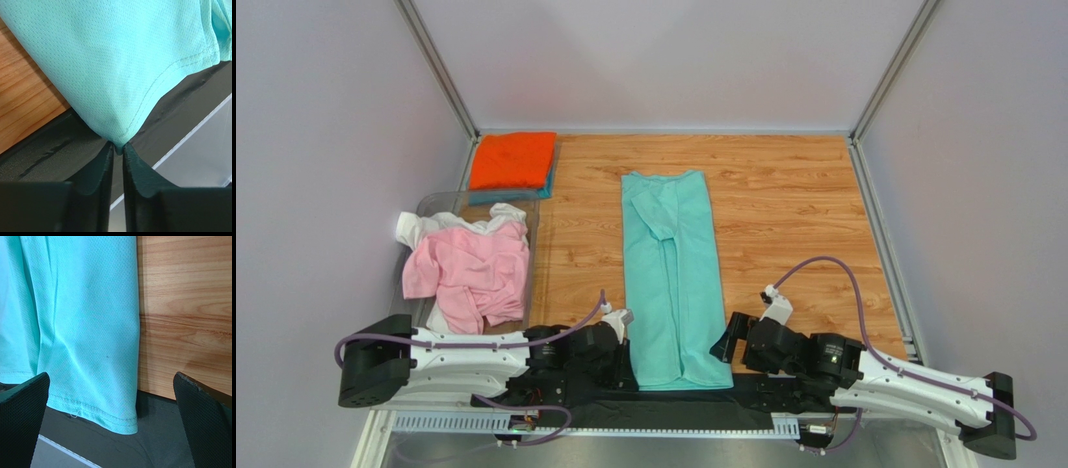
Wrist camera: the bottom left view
Would you say pixel (155, 416) sits under 100 millimetres away from the camera? True or false?
false
In this image, which is closer: pixel (219, 333) or the black mat @ (152, 439)?
It's pixel (219, 333).
For this image, determine the depth of pixel (130, 393). Measure in mm.
I'd estimate 169 millimetres.
